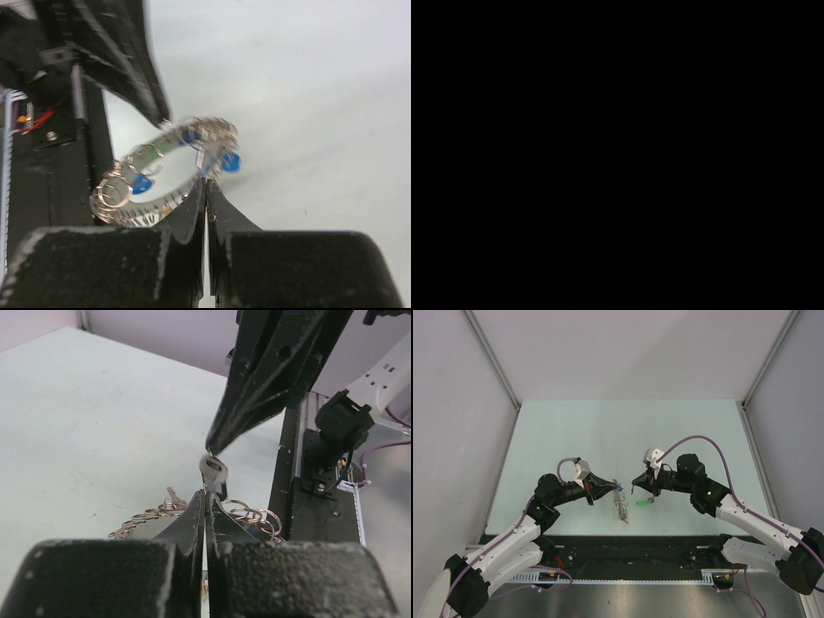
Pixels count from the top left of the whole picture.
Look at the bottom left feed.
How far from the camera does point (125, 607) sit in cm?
3.0

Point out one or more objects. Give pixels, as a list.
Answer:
- small silver key (213, 470)

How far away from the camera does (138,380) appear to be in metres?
0.63

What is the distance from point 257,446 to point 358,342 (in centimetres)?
40.3

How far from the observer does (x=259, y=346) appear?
0.16 metres

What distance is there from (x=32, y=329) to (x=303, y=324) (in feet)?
2.55

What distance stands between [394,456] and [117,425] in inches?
25.52

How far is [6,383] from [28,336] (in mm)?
213

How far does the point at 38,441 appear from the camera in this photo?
43.9 centimetres

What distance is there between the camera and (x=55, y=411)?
19.68 inches

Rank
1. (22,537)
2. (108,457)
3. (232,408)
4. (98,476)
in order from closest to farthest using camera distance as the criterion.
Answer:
(232,408) → (22,537) → (98,476) → (108,457)

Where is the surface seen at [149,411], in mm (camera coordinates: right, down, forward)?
(-128, -121, 554)

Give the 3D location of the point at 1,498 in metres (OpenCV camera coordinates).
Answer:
(-0.294, 0.046, 0.355)

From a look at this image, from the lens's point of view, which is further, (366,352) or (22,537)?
(366,352)

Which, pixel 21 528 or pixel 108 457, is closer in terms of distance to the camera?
pixel 21 528

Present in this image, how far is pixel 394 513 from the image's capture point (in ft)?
1.57

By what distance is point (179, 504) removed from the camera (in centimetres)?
39.8

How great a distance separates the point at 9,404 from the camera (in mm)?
485
